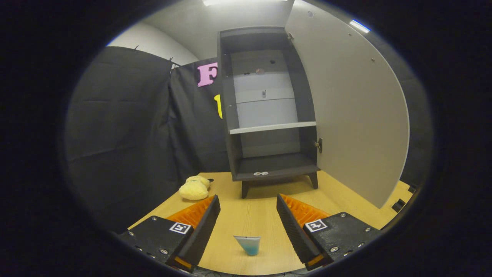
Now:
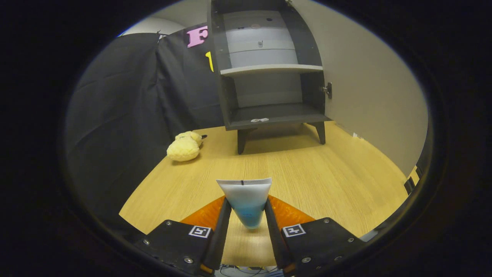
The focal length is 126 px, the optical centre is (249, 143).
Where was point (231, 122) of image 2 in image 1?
[237, 174]
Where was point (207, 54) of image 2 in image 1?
[216, 97]
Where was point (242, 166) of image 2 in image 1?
[245, 208]
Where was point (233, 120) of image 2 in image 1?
[238, 172]
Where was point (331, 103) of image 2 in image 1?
[321, 157]
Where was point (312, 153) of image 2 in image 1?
[306, 197]
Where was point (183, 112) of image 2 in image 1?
[192, 153]
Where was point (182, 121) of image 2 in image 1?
[190, 163]
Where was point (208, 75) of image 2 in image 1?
[217, 121]
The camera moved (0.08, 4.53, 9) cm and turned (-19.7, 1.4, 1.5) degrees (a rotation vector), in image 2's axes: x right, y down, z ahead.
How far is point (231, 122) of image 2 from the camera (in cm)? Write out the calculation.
Same point in image 1: (237, 174)
Lens distortion: too large to triangulate
Depth ≈ 39.9 cm
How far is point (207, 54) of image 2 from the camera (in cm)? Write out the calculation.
Same point in image 1: (216, 97)
Lens distortion: too large to triangulate
Depth ≈ 65.6 cm
